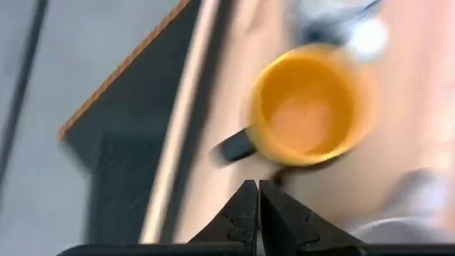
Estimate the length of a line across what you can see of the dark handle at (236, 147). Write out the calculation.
True span: about 2.2 cm
Opposite edges: (231, 136), (241, 158)
Span in pixels = sqrt((241 - 231)^2 + (158 - 136)^2) = 24 px
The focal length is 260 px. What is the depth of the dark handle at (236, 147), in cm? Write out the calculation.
Depth = focal length * true span / span in pixels = 260 * 2.2 / 24 = 23.8 cm
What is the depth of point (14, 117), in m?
1.474
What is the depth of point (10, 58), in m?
1.510
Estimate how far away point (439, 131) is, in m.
0.264
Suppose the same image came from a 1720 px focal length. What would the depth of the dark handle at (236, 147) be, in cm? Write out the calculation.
Depth = focal length * true span / span in pixels = 1720 * 2.2 / 24 = 157.7 cm
